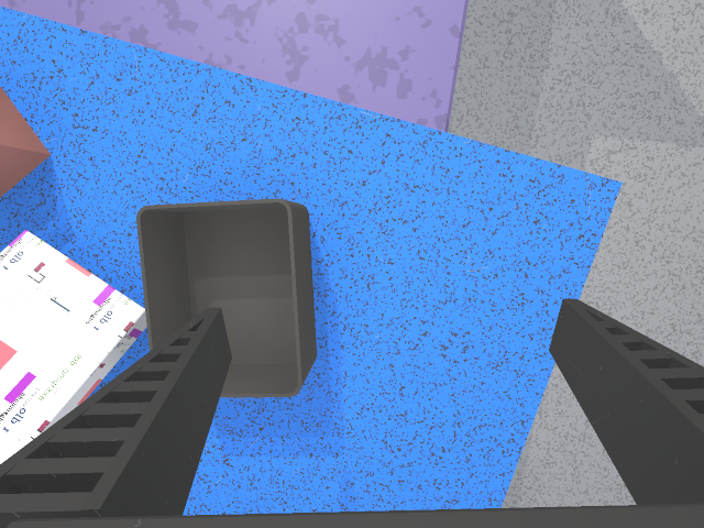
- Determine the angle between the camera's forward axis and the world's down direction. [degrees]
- 7°.
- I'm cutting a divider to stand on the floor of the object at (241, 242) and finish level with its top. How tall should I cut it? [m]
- 0.040 m.
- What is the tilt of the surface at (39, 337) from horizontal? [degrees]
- 28°.
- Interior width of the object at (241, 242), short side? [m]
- 0.069 m.
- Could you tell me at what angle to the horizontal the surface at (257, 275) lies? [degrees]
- 0°.
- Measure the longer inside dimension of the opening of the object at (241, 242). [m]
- 0.088 m.
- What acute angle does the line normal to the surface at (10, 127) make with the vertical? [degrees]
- 90°.
